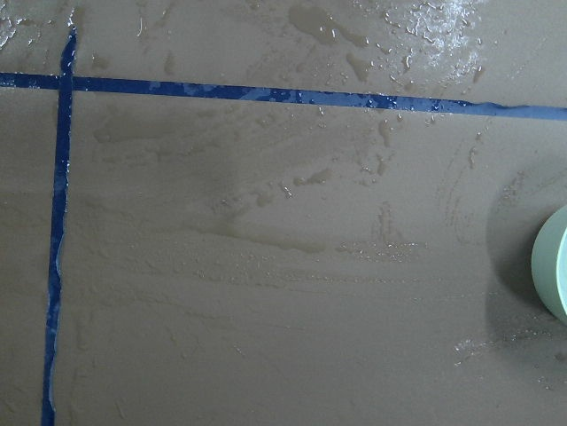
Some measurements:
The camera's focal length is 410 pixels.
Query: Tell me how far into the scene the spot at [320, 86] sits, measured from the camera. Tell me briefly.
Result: 30.5 cm or so.
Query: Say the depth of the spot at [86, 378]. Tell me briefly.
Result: Approximately 29.8 cm.
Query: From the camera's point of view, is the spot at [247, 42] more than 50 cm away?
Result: No.
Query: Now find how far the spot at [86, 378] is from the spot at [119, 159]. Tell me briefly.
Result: My estimate is 16.0 cm.
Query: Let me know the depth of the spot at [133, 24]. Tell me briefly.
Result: Roughly 29.9 cm from the viewpoint.
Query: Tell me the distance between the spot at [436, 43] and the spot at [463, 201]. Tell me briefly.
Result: It's about 12.0 cm.
